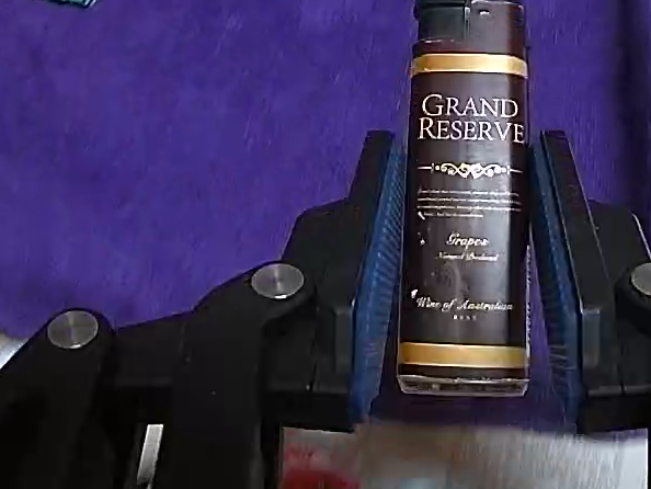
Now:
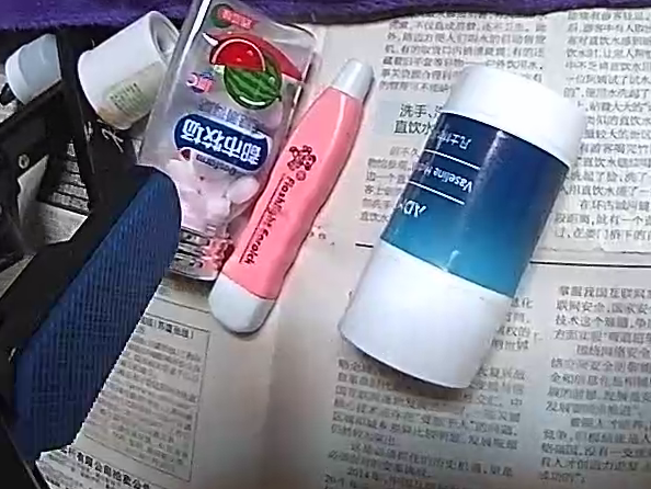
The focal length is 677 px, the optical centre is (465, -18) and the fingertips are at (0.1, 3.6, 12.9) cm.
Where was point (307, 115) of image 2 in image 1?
out of view
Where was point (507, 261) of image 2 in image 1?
out of view
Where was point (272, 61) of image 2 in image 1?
[330, 488]
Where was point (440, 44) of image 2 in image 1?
[509, 462]
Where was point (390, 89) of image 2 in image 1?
out of view
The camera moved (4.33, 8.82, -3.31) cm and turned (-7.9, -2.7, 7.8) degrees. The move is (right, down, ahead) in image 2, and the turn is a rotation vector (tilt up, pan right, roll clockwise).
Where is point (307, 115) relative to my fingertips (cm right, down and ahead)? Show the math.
Match in image 1: out of view, so can't triangulate
Depth ≈ 18.5 cm
Right of the camera ≈ -4.5 cm
Down from the camera ≈ 3.8 cm
Offset = (right, down, depth) - fingertips = (-4.5, 3.8, 18.5) - (0.1, 3.6, 12.9) = (-4.6, 0.2, 5.6) cm
Between the fingers? no
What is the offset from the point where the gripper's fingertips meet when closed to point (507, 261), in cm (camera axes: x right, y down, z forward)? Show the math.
Match in image 1: out of view, so can't triangulate
Depth ≈ 14.4 cm
Right of the camera ≈ 1.0 cm
Down from the camera ≈ 6.3 cm
Offset = (right, down, depth) - fingertips = (1.0, 6.3, 14.4) - (0.1, 3.6, 12.9) = (0.9, 2.7, 1.5) cm
Between the fingers? no
